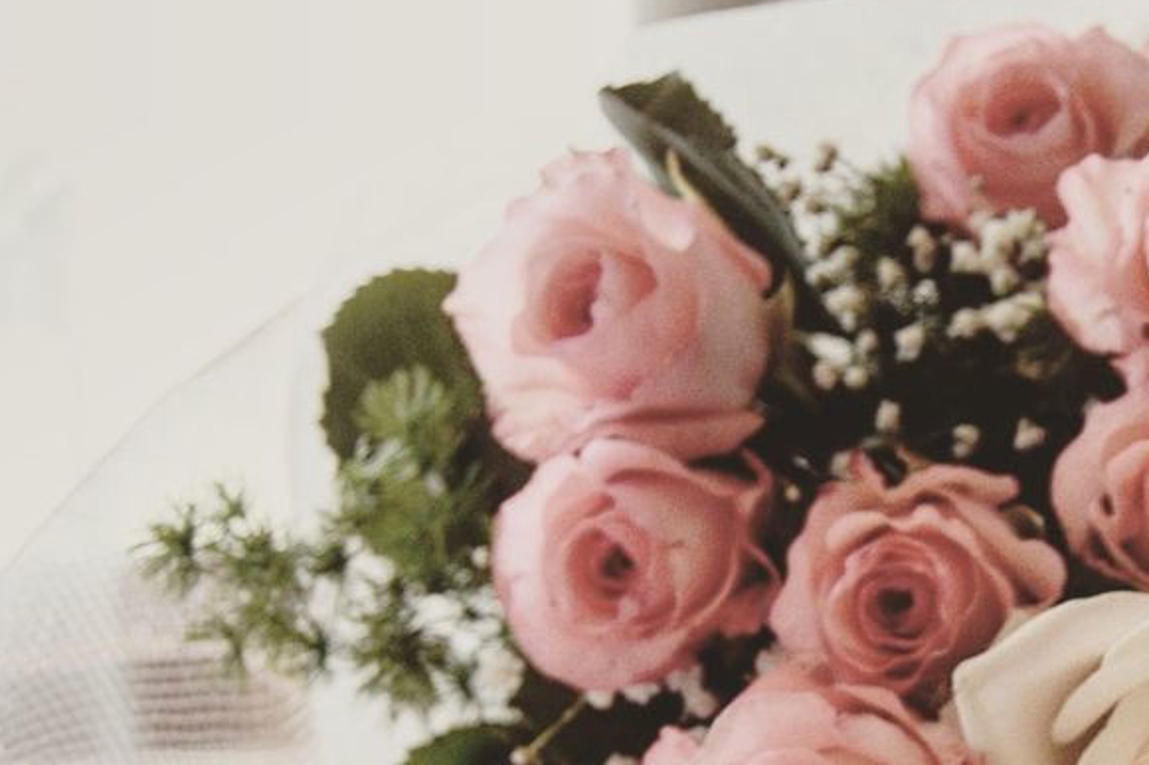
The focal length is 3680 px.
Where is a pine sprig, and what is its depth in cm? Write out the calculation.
Position in the image: (360, 562)
Endpoints: (192, 607), (491, 524)
Apparent size = √((491 − 192)² + (607 − 524)²) = 310 px
Physical size ≈ 5.1 cm
Distance = focal length × physical size / apparent size = 3680 × 5.1 / 310 = 60.5 cm
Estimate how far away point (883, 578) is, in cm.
55.4
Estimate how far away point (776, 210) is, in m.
0.59
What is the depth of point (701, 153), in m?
0.59
